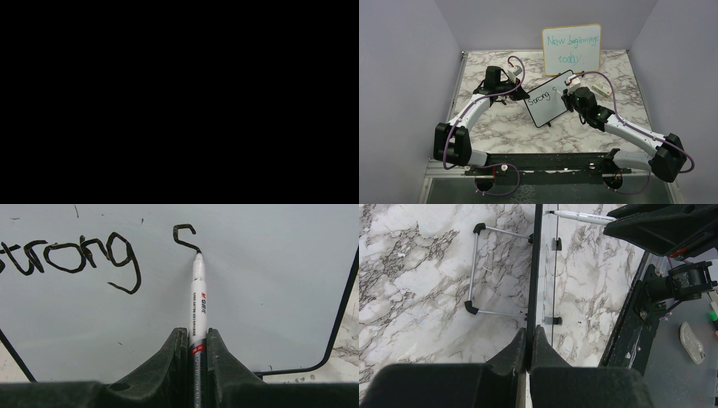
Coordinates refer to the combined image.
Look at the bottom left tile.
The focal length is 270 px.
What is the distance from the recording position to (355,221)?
0.173 meters

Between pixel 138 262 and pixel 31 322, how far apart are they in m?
0.109

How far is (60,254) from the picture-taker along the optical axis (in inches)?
7.86

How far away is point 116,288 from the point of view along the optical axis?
215 mm

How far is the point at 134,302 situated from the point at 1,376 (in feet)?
0.679

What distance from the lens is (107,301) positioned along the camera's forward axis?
223 millimetres

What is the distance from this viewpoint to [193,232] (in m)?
0.185

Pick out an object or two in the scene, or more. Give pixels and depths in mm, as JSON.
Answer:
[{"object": "marker", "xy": [198, 295], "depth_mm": 157}, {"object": "whiteboard", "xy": [267, 242], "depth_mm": 187}]

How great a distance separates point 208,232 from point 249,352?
0.421 feet

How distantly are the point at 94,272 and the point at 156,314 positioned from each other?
0.058 metres

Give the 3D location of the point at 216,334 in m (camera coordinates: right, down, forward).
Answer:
(0.018, 0.014, 0.128)

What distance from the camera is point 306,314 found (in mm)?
227

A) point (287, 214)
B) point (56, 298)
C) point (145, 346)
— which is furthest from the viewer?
point (145, 346)

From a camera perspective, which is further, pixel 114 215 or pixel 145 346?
pixel 145 346

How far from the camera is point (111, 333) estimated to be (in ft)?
0.797

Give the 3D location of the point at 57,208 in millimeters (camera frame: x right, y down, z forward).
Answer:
(-78, -63, 180)

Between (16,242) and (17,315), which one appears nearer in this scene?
(16,242)

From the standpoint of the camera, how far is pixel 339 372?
29.2 centimetres
